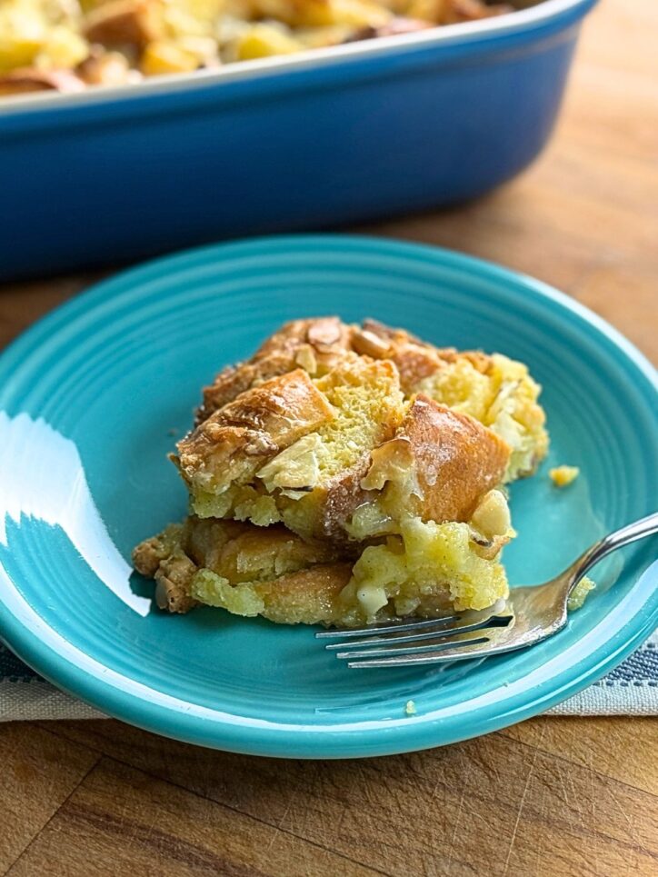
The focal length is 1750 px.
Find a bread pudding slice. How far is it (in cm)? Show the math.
Location: (326, 573)
Opposite edges: (141, 573), (501, 564)
Size in the image = sqrt((501 - 141)^2 + (573 - 564)^2) = 360 px
Real size ≈ 9.3 cm
Depth = focal length * real size / size in the image = 1750 * 9.3 / 360 = 45.2 cm
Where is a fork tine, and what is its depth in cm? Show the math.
Location: (423, 634)
Opposite edges: (326, 649), (508, 620)
Size in the image = sqrt((508 - 326)^2 + (649 - 620)^2) = 184 px
Real size ≈ 4.7 cm
Depth = focal length * real size / size in the image = 1750 * 4.7 / 184 = 44.7 cm
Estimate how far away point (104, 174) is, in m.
0.578
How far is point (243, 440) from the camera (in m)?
0.456
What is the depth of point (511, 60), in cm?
60.6
